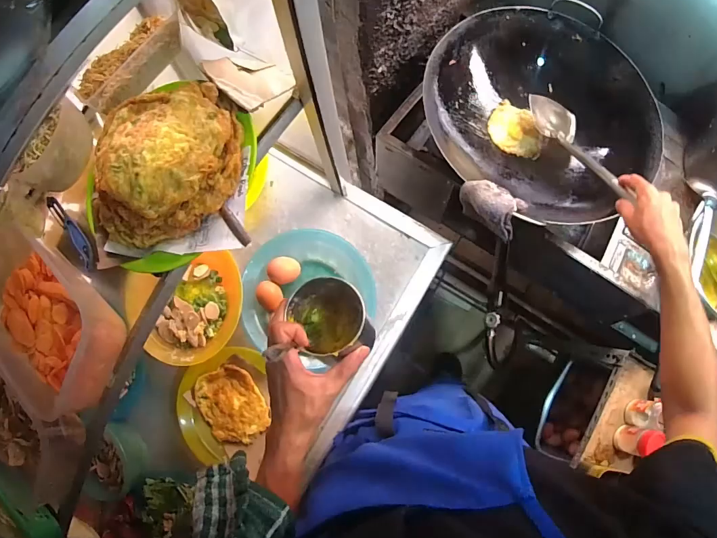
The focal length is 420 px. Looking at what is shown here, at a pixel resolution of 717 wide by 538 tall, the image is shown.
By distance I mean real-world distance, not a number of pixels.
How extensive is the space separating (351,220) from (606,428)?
1.979ft

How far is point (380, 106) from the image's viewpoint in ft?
2.503

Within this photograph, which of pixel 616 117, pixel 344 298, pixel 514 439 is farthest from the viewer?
pixel 616 117

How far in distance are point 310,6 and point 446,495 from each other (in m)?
0.404

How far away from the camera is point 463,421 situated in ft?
1.703

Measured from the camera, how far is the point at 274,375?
0.431 m

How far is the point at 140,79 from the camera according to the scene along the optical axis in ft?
1.405

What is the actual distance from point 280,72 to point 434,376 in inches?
47.30

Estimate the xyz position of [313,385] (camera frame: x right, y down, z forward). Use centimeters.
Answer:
(-5.1, 12.3, 43.1)

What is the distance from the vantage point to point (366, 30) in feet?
1.816

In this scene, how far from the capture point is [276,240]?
666 mm

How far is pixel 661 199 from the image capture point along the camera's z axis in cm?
41.0

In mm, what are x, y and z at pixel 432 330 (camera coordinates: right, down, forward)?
(246, 210, 1391)

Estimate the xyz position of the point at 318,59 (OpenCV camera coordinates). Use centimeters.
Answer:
(-4.6, -20.1, 36.9)

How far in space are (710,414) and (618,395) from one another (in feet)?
1.240

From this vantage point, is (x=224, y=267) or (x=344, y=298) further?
(x=224, y=267)

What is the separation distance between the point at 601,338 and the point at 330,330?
102.6 centimetres

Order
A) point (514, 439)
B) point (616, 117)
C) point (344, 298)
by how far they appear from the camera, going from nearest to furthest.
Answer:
point (514, 439) → point (344, 298) → point (616, 117)

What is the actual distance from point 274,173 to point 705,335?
2.301ft

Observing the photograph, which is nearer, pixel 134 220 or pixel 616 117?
pixel 134 220

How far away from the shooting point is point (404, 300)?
26.59 inches

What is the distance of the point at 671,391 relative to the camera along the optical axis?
1.129 feet
